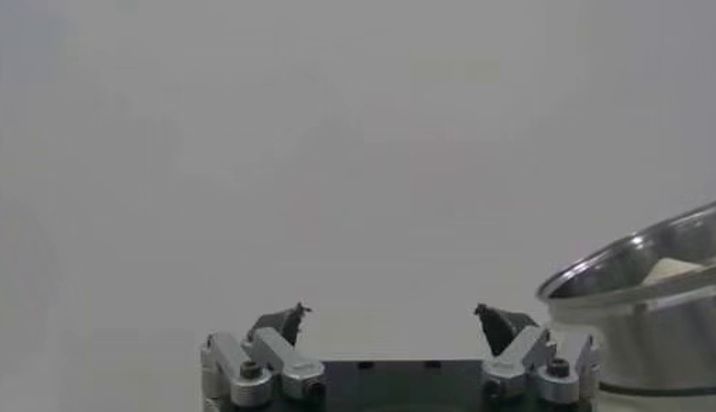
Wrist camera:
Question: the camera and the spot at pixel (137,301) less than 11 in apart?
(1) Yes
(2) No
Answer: (2)

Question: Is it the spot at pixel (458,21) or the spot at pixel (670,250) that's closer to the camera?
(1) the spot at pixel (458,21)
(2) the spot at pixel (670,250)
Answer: (2)

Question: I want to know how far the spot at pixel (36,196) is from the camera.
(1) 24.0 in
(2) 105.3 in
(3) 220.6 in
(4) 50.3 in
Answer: (1)

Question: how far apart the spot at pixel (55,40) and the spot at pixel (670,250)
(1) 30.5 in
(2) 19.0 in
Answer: (1)

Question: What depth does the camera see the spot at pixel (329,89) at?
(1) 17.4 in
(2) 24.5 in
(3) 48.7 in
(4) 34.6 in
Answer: (2)

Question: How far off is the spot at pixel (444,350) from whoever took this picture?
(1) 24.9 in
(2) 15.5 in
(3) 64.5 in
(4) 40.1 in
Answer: (1)

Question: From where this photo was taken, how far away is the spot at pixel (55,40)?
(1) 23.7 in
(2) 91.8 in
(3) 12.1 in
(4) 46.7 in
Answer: (1)

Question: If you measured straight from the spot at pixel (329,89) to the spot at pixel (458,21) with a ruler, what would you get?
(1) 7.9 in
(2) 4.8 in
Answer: (1)

